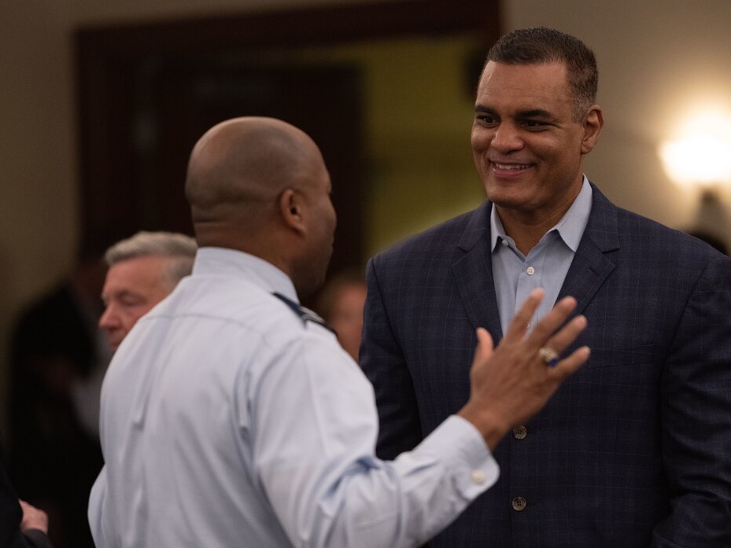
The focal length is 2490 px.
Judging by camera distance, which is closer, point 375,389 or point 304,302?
point 375,389

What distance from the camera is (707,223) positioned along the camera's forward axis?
33.0 feet

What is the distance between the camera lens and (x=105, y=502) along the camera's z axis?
12.7 feet

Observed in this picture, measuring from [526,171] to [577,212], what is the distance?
20cm

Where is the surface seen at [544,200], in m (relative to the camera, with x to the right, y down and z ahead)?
(0.33, -0.13, 4.53)

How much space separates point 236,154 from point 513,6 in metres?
6.82

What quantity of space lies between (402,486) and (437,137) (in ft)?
57.1

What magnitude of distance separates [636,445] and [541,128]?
0.61m

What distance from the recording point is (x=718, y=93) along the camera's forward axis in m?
9.94

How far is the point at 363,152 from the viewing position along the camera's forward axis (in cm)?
1274

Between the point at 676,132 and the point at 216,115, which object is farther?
the point at 216,115

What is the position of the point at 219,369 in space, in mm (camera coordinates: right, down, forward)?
(-194, 127, 3302)

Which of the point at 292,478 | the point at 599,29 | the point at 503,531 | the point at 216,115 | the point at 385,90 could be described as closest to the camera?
the point at 292,478

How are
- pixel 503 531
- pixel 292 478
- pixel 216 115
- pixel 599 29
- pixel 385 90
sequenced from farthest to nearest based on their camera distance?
pixel 385 90
pixel 216 115
pixel 599 29
pixel 503 531
pixel 292 478

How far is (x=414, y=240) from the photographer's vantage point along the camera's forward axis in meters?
4.92

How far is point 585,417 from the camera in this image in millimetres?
4329

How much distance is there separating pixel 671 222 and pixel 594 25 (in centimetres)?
85

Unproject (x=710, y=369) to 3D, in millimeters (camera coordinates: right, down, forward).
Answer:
(591, 165, 4265)

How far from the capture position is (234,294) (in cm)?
346

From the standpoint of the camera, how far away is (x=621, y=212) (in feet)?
15.4

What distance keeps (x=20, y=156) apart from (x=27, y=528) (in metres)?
6.22

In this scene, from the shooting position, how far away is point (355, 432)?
3.19m

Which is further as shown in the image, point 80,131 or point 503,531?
point 80,131
